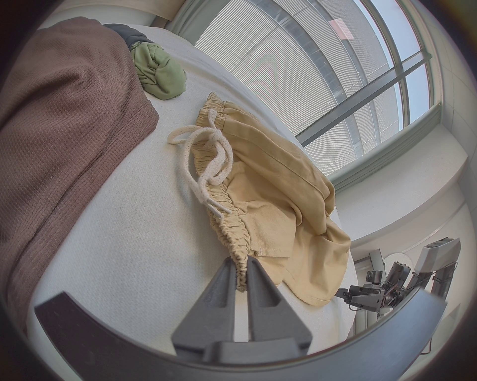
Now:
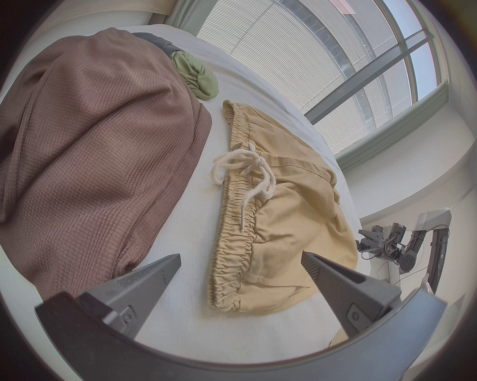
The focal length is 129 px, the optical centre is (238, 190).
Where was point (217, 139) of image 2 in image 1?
[153, 152]
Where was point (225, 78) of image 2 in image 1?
[204, 83]
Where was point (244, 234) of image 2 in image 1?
moved
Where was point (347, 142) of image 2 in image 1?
[336, 166]
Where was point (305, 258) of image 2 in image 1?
moved
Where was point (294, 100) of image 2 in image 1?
[285, 122]
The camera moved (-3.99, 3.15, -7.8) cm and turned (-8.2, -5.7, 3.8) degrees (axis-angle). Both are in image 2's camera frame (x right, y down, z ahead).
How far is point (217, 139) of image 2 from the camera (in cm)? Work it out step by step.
Same point in image 1: (153, 152)
Lens distortion: too large to triangulate
Depth by eye ~ 18.3 cm
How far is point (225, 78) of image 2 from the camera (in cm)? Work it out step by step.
Same point in image 1: (204, 83)
Lens distortion: too large to triangulate
Depth by eye ~ 30.4 cm
